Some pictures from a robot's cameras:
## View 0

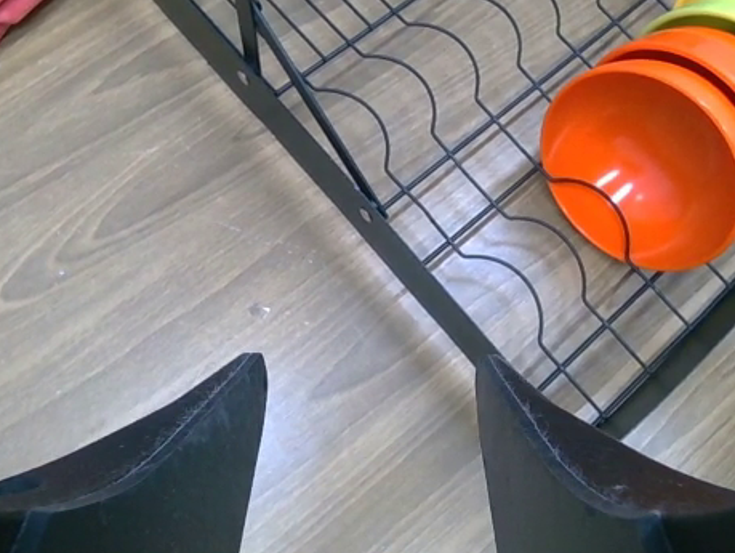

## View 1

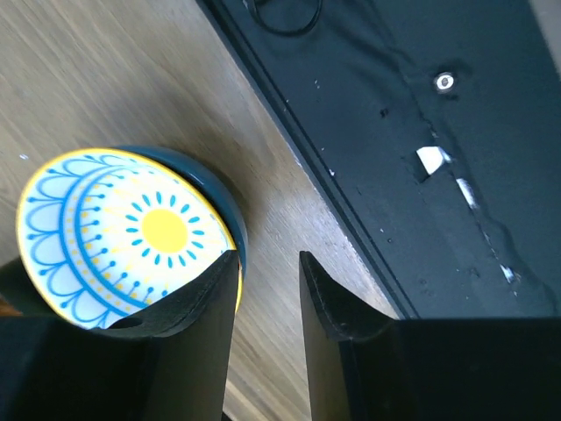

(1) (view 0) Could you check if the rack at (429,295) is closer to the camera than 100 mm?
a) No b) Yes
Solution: a) No
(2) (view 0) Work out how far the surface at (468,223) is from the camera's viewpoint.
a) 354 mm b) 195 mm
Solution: a) 354 mm
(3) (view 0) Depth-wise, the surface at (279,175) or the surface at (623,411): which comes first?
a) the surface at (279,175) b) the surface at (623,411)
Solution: b) the surface at (623,411)
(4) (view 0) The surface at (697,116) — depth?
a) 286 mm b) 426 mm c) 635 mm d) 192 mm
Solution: a) 286 mm
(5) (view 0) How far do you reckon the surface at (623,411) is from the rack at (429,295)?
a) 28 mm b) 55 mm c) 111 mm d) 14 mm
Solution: c) 111 mm
